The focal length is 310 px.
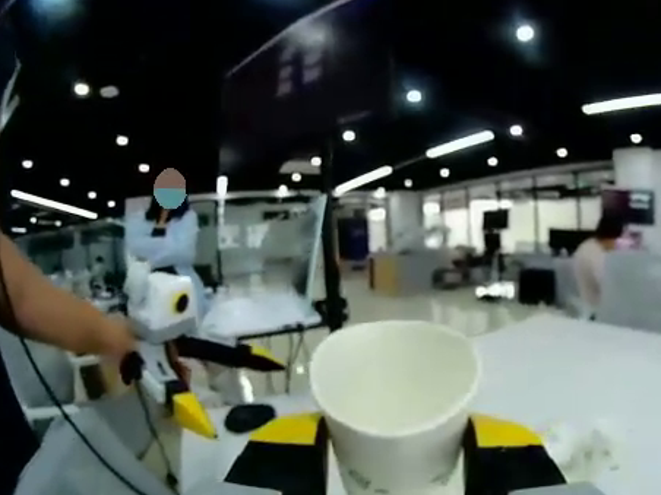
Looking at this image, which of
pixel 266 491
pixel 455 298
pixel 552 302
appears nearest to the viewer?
pixel 266 491

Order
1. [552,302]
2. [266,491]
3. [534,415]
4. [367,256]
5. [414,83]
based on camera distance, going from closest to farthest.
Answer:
[266,491] → [534,415] → [414,83] → [552,302] → [367,256]

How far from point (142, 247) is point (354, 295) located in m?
4.624

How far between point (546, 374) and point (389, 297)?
4962 millimetres

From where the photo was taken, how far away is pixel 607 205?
6.295ft

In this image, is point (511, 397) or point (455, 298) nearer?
point (511, 397)

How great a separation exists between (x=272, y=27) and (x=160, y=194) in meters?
1.712

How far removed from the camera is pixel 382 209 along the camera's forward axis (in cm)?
598.5

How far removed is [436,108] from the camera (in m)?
3.607

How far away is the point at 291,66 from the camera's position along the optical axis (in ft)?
2.146

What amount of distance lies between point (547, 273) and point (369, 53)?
417.9 cm

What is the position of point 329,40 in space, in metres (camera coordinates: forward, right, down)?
(0.574, -0.026, -0.458)

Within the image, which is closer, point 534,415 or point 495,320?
point 534,415

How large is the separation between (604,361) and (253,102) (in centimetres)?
110.9

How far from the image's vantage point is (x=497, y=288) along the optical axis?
464.5 cm

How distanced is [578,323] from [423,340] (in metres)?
1.044

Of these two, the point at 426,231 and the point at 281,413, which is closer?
the point at 281,413

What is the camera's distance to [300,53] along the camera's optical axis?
63.3cm

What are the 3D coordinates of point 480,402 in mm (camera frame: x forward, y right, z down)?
(461, 264, 281)

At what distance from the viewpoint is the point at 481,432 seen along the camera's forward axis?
79mm

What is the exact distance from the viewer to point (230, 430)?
44.9 centimetres

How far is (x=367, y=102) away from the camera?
0.535 m

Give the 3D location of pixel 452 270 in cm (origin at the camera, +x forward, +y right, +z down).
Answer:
(552.3, 229.7, 42.4)
